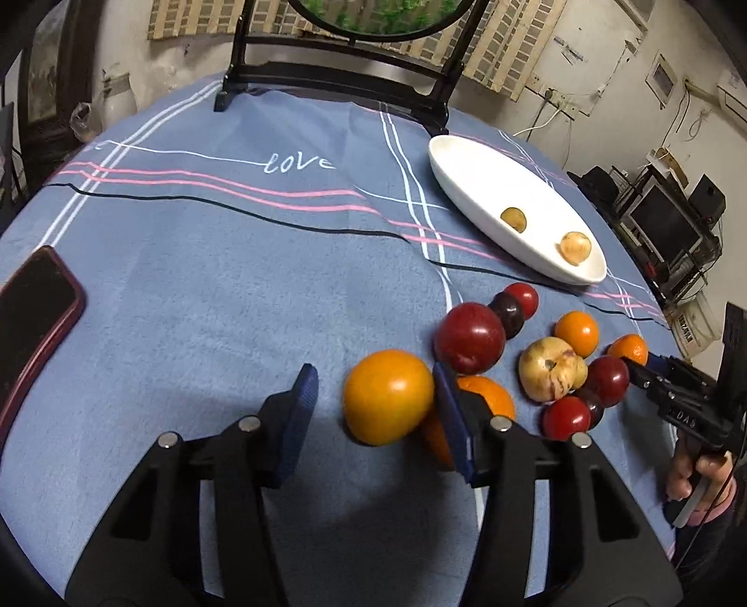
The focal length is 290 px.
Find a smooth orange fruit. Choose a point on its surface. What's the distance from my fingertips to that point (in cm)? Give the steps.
Where the fingertips would meet: at (373, 371), depth ≈ 13.1 cm
Smooth orange fruit: at (388, 404), depth ≈ 10.0 cm
Ahead = object depth − fingertip depth = 10.0 − 13.1 = -3.1 cm
Right of the fingertips ≈ 0.6 cm
Down from the fingertips ≈ 0.5 cm
Distance = √(ahead² + right² + down²) = √((-3.1)² + 0.6² + 0.5²) = 3.2 cm
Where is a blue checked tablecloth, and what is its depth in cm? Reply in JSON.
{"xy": [233, 279], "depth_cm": 14.5}
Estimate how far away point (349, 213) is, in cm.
19.7
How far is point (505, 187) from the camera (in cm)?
34.5
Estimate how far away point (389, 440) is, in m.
0.11
